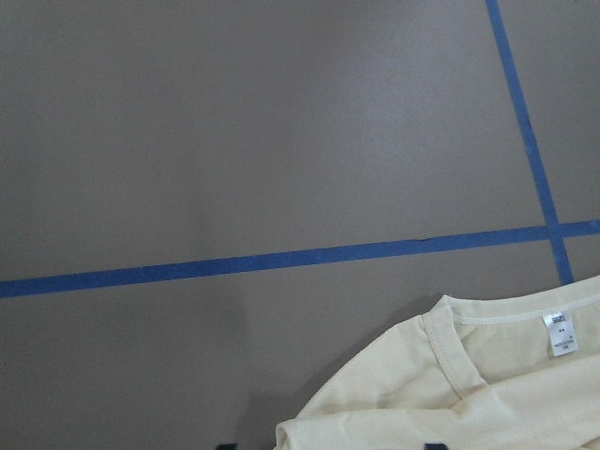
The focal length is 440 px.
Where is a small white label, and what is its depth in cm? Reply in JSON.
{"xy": [563, 341], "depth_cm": 28.1}
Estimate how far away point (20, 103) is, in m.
0.289
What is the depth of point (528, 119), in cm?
32.1
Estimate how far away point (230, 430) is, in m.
0.252
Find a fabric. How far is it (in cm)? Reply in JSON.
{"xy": [465, 375], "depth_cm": 26.7}
